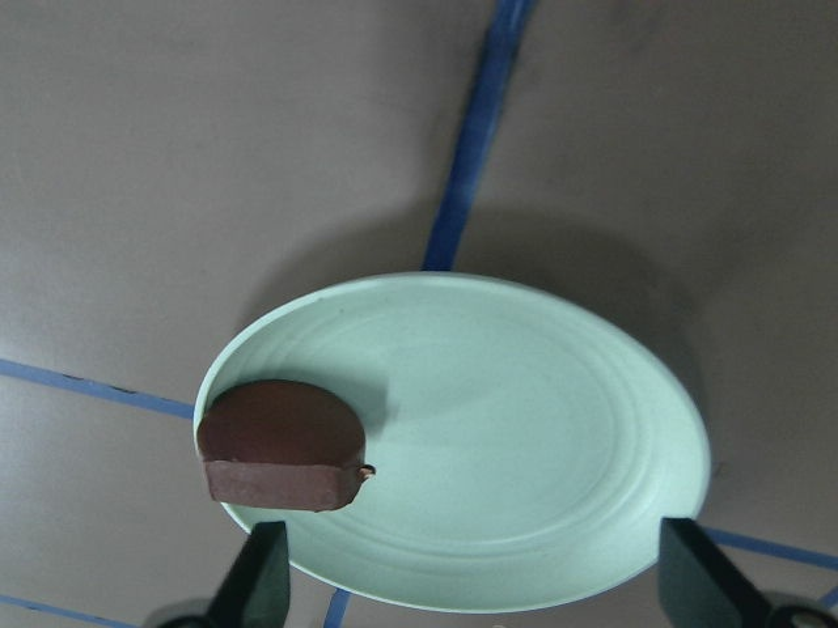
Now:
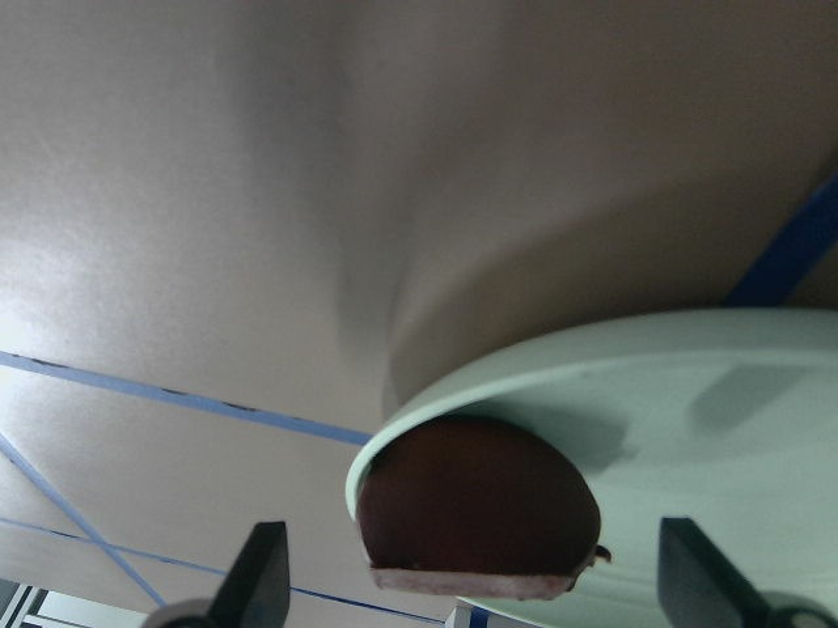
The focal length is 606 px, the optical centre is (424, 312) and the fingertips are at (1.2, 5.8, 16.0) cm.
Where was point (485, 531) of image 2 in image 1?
[284, 438]
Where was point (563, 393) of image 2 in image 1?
[339, 354]
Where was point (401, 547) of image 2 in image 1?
[225, 449]
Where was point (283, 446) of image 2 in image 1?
[154, 432]
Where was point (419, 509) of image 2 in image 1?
[239, 425]
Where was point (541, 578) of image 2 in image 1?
[322, 471]
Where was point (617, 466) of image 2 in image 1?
[390, 422]
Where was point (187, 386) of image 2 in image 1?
[83, 371]
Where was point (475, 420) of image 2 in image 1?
[284, 380]
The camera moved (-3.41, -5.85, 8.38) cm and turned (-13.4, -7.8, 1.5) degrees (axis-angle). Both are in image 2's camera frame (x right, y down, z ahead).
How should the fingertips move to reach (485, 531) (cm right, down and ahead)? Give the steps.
In image 1: (284, 438)
Lens distortion: small
Without the rotation = (284, 438) rotated by (13.4, 7.8, -1.5) degrees = (372, 296)
Parallax in y = 296 - 531 = -235 px
Pixels from centre = 296 - 312 = -16 px
Depth = (focal length × move down - pixels from centre × move ahead) / parallax = (606 × (-5.85) - (-16) × 8.38) / (-235) = (-3545.1 - (-134.08)) / (-235) = -3411.02 / (-235) = 14.5 cm
Right of the camera = (x - centre x) × depth / focal length = (485 - 424) × 14.5 / 606 = 1.5 cm
Down from the camera = (y - centre y) × depth / focal length = (531 - 312) × 14.5 / 606 = 5.2 cm
From the fingertips = (right, down, depth) - fingertips = (1.5, 5.2, 14.5) - (1.2, 5.8, 16.0) = (0.3, -0.6, -1.5) cm
Between the fingers? yes
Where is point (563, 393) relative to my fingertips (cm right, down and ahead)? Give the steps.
In image 1: (339, 354)
Lens distortion: small
Without the rotation = (339, 354) rotated by (13.4, 7.8, -1.5) degrees = (421, 213)
Parallax in y = 213 - 393 = -180 px
Pixels from centre = 213 - 312 = -99 px
Depth = (focal length × move down - pixels from centre × move ahead) / parallax = (606 × (-5.85) - (-99) × 8.38) / (-180) = (-3545.1 - (-829.62)) / (-180) = -2715.48 / (-180) = 15.1 cm
Right of the camera = (x - centre x) × depth / focal length = (563 - 424) × 15.1 / 606 = 3.5 cm
Down from the camera = (y - centre y) × depth / focal length = (393 - 312) × 15.1 / 606 = 2.0 cm
From the fingertips = (right, down, depth) - fingertips = (3.5, 2.0, 15.1) - (1.2, 5.8, 16.0) = (2.3, -3.8, -0.9) cm
Between the fingers? no
